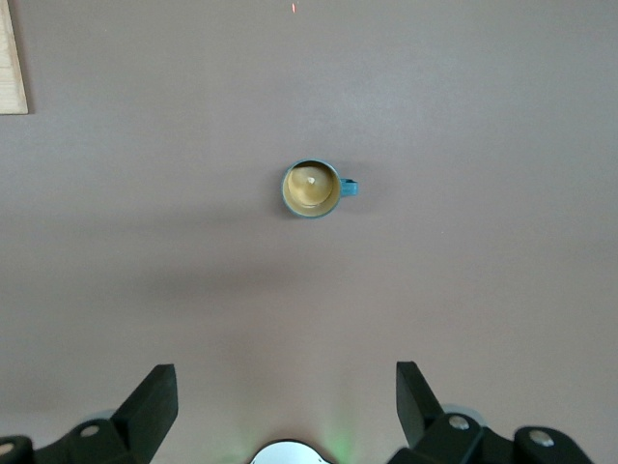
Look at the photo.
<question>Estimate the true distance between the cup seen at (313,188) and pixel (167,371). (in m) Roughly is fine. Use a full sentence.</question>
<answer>distance from the cup seen at (313,188) to pixel (167,371) is roughly 0.47 m</answer>
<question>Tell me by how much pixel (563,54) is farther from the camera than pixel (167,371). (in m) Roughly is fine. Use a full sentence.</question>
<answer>From the camera, pixel (563,54) is more distant than pixel (167,371) by 0.41 m.</answer>
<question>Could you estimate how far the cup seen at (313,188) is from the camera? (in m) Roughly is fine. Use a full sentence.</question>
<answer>The camera sees the cup seen at (313,188) at a depth of 0.59 m.</answer>
